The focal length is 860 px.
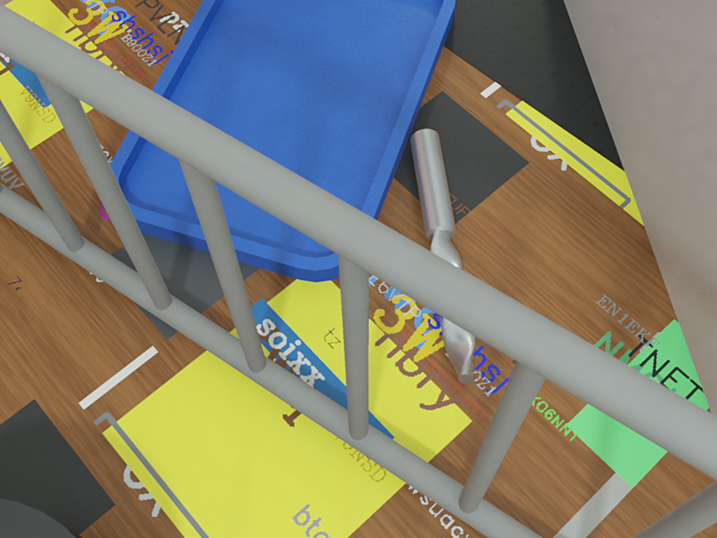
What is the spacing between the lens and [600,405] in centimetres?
16.6

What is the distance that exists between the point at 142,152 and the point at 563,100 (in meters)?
0.19

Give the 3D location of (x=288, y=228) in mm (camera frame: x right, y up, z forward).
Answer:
(-29, 17, 358)

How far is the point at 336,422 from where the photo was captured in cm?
31.1

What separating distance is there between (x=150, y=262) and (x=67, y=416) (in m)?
0.07

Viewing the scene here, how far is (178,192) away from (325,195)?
197 millimetres

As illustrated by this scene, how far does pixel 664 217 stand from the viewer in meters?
0.34

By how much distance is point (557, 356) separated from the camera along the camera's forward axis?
6.55 inches

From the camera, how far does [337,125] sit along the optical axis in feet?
1.26

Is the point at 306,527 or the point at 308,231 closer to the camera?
the point at 308,231

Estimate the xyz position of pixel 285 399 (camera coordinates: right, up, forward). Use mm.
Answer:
(-27, -48, 318)

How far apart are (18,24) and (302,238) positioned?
0.17m

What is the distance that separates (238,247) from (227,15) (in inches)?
5.23

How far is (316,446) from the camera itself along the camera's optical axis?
0.32 m

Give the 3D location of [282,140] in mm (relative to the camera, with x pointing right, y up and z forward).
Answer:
(-33, 57, 379)

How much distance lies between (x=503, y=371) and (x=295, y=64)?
17.3 cm

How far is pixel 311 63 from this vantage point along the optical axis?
0.40 m

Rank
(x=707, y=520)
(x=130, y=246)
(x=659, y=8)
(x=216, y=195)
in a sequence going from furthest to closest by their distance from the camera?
(x=659, y=8) → (x=130, y=246) → (x=216, y=195) → (x=707, y=520)

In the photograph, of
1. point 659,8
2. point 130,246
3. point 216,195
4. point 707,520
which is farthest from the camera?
point 659,8

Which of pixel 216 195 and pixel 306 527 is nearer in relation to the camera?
pixel 216 195

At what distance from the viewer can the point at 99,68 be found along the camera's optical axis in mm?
200

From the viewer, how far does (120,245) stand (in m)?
0.36

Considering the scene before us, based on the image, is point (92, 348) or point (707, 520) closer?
point (707, 520)
